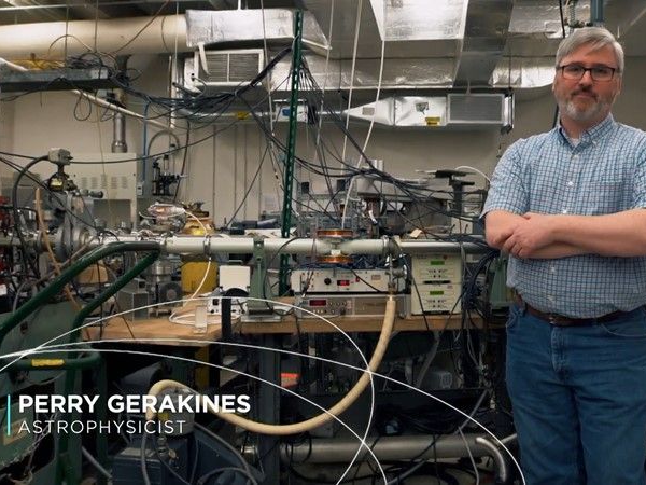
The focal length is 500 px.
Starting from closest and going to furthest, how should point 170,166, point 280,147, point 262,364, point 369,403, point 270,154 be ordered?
point 262,364 < point 369,403 < point 280,147 < point 270,154 < point 170,166

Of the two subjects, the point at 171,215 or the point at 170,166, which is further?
the point at 170,166

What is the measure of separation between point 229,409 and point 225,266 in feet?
2.31

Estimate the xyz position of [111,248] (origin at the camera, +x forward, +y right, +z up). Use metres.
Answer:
(1.37, -0.56, -0.02)

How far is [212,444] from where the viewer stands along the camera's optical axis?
1637 mm

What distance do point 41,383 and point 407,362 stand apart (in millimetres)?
1603

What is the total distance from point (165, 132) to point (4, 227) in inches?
136

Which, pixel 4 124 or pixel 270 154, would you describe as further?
pixel 4 124

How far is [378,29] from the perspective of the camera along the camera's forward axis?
11.6ft

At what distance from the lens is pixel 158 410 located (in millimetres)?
1506

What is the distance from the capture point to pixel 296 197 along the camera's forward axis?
11.6 feet

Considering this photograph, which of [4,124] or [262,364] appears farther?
[4,124]

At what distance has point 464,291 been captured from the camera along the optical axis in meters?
1.96

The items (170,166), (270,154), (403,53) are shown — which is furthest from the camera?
(170,166)

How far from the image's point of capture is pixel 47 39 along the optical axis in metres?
4.45

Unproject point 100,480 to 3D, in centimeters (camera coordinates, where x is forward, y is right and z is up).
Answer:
(213, -91, -98)

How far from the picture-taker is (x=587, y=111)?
51.5 inches

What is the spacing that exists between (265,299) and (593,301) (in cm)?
116

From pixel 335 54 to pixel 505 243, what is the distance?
3318 mm

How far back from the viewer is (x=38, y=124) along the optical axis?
19.6 feet

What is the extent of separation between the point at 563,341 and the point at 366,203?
1320 millimetres

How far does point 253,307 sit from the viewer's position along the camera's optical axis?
76.4 inches

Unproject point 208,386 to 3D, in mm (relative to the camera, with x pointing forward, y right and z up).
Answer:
(2546, -570, -720)
